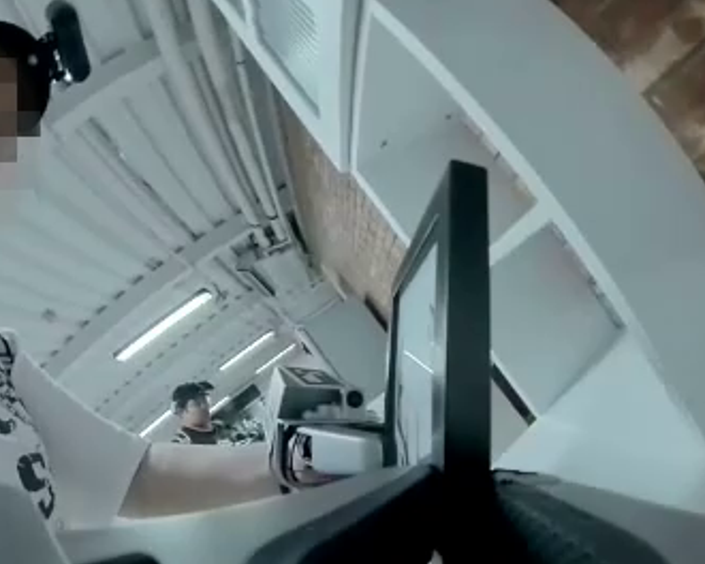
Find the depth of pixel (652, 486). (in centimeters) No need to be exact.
The depth is 16 cm.
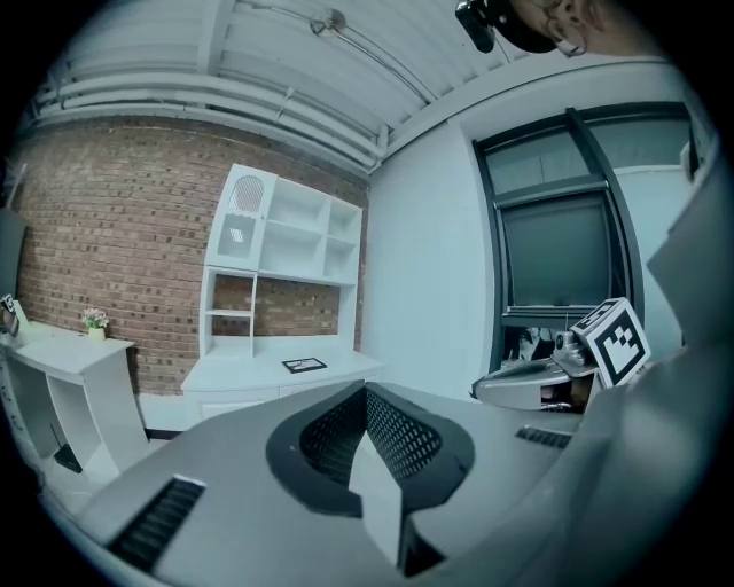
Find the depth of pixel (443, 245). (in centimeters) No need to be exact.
The depth is 112 cm.
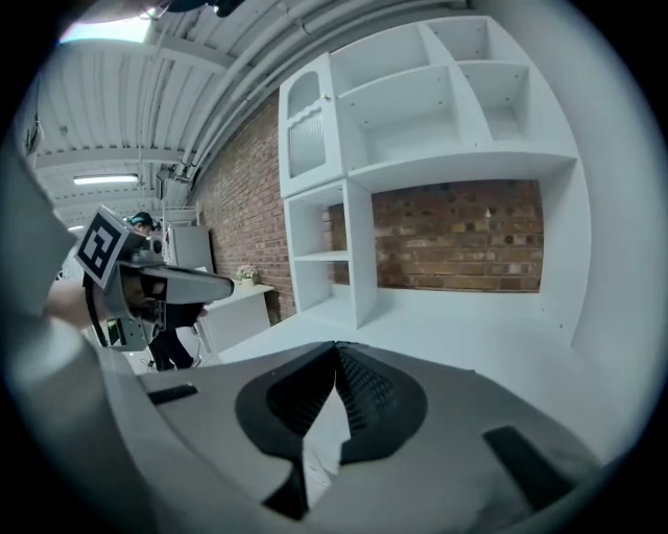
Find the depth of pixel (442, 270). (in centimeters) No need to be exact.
The depth is 61 cm.
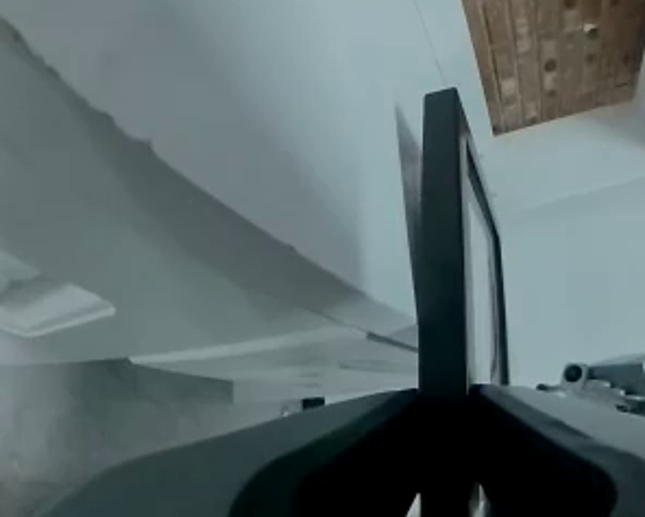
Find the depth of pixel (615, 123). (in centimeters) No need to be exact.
The depth is 56 cm.
